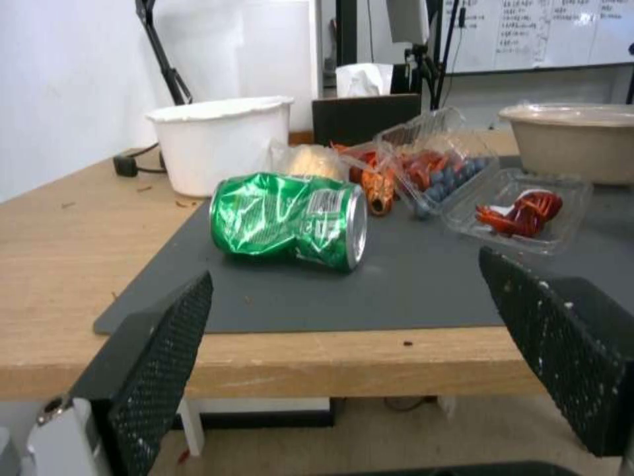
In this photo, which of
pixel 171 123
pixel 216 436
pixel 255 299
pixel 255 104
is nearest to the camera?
pixel 255 299

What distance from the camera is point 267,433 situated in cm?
111.0

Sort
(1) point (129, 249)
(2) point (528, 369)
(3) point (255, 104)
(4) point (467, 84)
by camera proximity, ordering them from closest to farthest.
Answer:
(2) point (528, 369), (1) point (129, 249), (3) point (255, 104), (4) point (467, 84)

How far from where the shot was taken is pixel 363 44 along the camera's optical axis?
8.055 ft

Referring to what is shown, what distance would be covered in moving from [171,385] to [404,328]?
0.166m

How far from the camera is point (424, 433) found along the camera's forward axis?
1066 millimetres

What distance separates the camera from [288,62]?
2.400 feet

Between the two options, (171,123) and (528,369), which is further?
(171,123)

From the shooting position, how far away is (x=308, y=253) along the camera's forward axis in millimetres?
273

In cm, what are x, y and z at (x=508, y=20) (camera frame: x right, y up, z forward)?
(136.5, 116.4, 222.8)

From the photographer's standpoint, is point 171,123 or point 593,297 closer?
point 593,297

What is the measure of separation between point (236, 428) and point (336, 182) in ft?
3.411

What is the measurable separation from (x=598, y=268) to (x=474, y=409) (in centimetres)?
102.3

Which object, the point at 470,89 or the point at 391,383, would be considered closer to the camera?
the point at 391,383

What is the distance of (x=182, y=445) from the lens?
1.096 meters

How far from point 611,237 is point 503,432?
37.48 inches

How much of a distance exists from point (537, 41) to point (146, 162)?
269.4 centimetres

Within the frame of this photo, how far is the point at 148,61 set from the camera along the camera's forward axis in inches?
30.43

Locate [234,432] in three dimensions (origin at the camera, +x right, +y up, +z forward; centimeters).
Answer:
(-28.1, -50.0, 111.9)

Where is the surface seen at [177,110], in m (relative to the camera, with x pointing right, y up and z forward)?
(-0.238, 0.171, 0.558)

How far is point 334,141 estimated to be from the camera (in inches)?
27.46

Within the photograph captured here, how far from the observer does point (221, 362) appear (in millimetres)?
207

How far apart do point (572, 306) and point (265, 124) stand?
417mm
